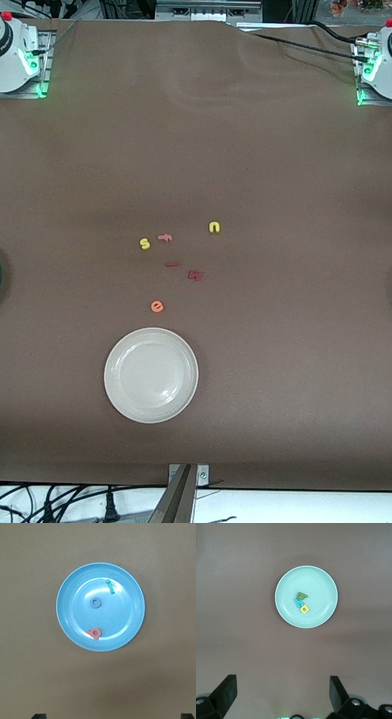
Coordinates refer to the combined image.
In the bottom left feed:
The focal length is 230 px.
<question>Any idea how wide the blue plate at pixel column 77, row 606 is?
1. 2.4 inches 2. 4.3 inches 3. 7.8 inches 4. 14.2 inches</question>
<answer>3.</answer>
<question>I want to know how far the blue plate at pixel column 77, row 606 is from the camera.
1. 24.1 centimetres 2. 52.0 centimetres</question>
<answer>2.</answer>
